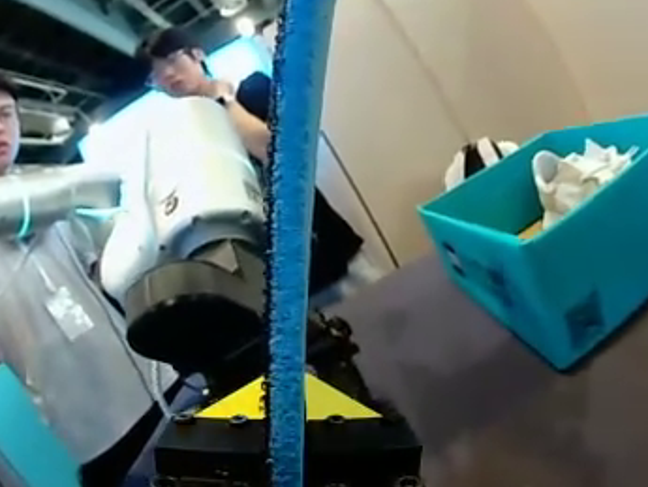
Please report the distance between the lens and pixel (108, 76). Roughly 5222 millimetres.
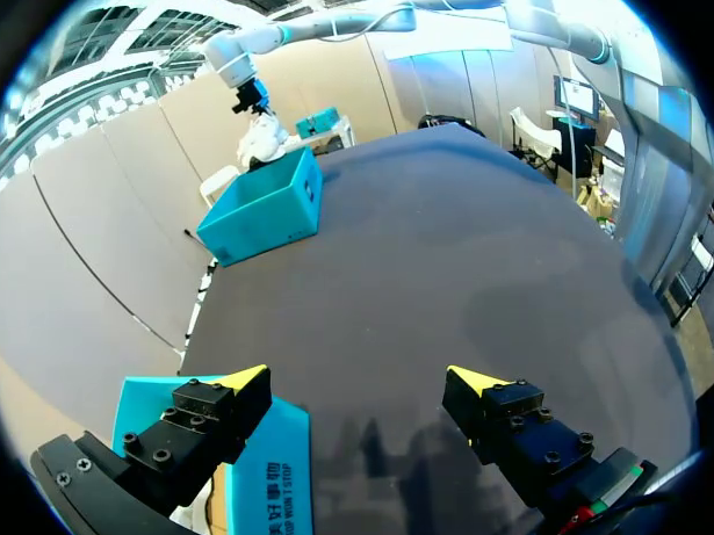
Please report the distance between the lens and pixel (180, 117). Roughly 1642 millimetres.
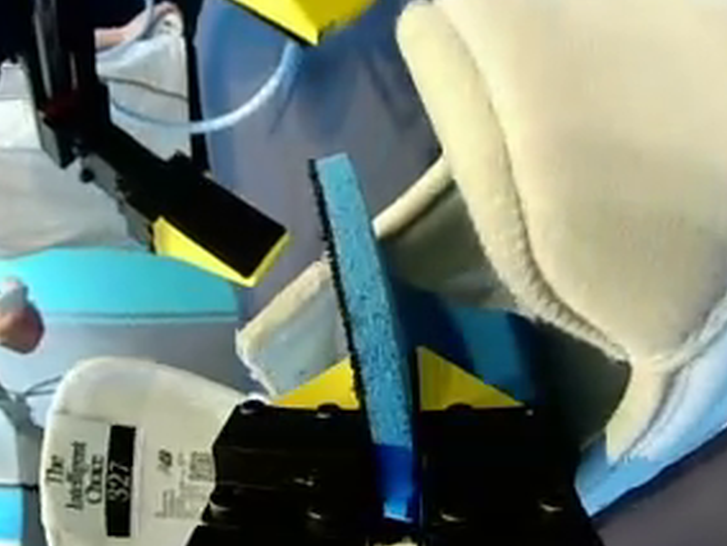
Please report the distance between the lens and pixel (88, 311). Roughly 2293 millimetres.
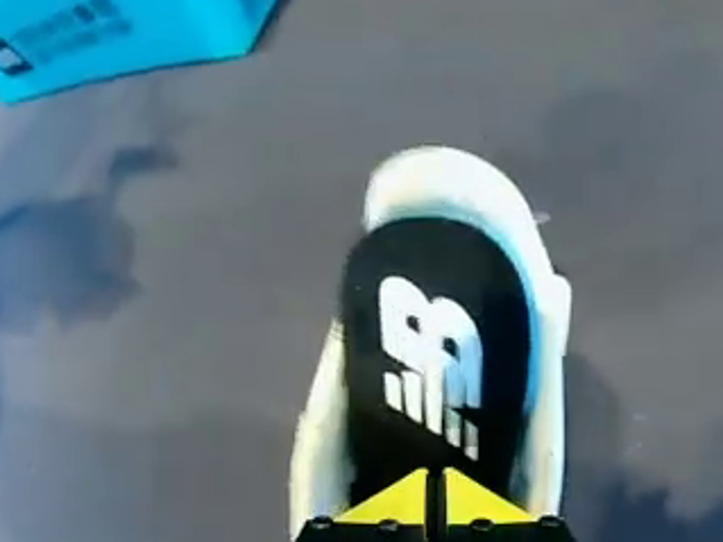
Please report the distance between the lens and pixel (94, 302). Roughly 292 millimetres.
